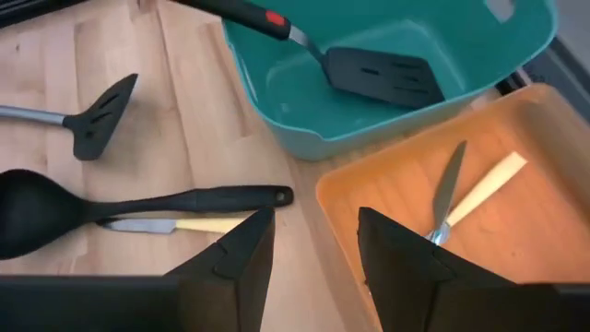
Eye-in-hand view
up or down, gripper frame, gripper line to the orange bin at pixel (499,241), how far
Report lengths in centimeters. 12.3 down
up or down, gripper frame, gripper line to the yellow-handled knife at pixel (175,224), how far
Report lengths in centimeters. 12.5 down
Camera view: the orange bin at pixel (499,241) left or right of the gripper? right
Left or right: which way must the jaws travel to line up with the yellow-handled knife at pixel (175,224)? left
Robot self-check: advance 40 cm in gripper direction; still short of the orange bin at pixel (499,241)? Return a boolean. false
